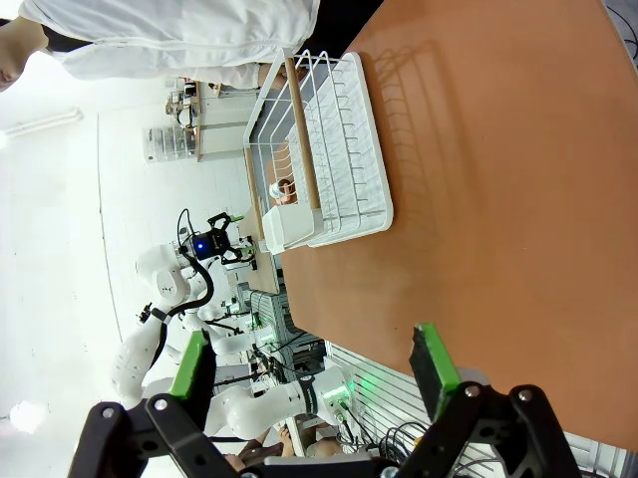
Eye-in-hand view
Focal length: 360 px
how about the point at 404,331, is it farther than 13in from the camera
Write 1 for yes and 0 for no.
1

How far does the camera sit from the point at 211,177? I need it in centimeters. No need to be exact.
506cm

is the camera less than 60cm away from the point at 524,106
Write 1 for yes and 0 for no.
1

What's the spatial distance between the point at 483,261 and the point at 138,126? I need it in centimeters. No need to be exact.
550cm

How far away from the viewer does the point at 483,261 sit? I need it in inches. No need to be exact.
16in

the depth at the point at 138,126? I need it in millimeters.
4714mm

